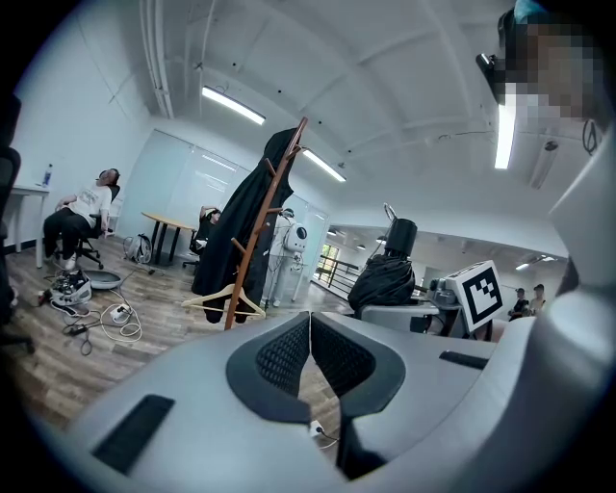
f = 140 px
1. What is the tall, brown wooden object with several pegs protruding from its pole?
A coat rack
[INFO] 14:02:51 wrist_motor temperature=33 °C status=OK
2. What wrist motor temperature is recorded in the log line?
The recorded wrist motor temperature is 33 °C.
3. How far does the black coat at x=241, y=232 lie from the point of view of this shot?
0.66 meters
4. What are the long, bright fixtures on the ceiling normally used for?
They are normally used to illuminate the room.
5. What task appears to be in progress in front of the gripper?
Apparently handling a hanging garment
